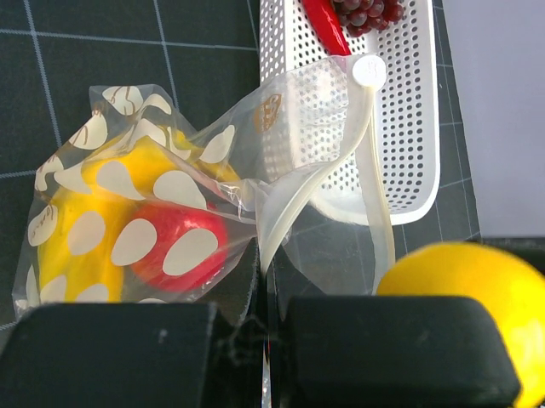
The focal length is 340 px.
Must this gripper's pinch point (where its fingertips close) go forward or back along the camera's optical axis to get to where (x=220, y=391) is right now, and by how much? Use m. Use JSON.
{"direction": "back", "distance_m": 0.107}

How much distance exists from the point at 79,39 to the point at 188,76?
95 mm

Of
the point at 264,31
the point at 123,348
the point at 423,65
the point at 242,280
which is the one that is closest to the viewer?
the point at 123,348

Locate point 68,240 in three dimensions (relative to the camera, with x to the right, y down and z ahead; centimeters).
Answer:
(-14.0, 2.3, 22.6)

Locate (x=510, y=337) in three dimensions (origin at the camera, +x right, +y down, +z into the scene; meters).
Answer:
(0.085, 0.048, 0.119)

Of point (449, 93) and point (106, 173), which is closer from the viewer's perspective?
point (106, 173)

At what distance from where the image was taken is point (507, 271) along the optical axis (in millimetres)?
134

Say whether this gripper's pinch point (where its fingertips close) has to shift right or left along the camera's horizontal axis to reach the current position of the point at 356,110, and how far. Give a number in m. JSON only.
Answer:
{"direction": "right", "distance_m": 0.045}

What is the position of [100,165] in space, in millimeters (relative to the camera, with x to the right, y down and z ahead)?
(-126, -30, 242)

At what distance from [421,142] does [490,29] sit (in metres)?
0.377

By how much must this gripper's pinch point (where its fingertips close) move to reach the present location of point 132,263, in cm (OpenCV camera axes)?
(-10.0, 2.4, 9.5)

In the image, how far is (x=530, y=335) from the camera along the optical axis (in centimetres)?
11.9

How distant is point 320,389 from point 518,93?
0.763 m

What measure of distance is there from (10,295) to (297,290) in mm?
254

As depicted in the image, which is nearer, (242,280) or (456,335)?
(456,335)

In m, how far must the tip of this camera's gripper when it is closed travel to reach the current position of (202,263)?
0.123

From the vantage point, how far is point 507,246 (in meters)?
0.176

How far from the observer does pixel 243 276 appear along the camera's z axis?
100 millimetres

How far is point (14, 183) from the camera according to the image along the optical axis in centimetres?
24.6

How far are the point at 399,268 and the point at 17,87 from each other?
0.295 m

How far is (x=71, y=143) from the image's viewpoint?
0.843ft

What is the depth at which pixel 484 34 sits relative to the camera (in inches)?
24.66

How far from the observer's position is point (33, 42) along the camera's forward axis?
258 millimetres

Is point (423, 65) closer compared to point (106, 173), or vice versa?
point (106, 173)

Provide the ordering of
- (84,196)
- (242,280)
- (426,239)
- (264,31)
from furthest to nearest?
(426,239), (264,31), (84,196), (242,280)

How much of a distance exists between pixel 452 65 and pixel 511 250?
583 mm

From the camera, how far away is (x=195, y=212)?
264mm
